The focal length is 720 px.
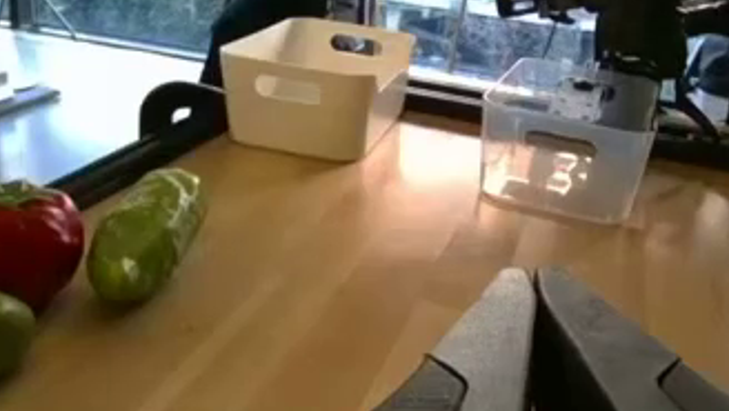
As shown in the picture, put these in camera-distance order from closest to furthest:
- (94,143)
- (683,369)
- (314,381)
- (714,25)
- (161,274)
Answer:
(683,369) < (314,381) < (161,274) < (714,25) < (94,143)

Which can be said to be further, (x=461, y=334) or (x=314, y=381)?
(x=314, y=381)

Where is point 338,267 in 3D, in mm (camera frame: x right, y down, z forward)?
(-15, 40, 472)

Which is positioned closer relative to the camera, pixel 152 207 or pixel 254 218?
pixel 152 207

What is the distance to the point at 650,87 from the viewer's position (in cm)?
67.0

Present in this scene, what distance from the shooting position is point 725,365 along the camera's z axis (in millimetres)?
395

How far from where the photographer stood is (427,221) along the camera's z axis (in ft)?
1.771

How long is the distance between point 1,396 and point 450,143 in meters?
0.443

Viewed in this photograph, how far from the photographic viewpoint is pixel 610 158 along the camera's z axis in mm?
525

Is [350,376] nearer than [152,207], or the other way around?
[350,376]

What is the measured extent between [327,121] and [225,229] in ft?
0.494

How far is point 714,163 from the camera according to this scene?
688 mm

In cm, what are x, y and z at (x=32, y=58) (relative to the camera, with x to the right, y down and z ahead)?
(-156.3, -70.4, 364.3)

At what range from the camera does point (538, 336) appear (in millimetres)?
82

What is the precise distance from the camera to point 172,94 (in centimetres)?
66.3

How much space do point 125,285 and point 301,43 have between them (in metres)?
0.442

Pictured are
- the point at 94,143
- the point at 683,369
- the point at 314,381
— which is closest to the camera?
the point at 683,369

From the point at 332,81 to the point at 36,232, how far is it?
0.904 feet

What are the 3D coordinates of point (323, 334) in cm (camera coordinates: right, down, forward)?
(-2.1, 7.1, 40.7)

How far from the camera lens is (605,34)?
667 mm

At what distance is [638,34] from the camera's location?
25.48 inches

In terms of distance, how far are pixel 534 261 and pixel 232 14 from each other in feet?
7.495

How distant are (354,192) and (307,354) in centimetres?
20.8
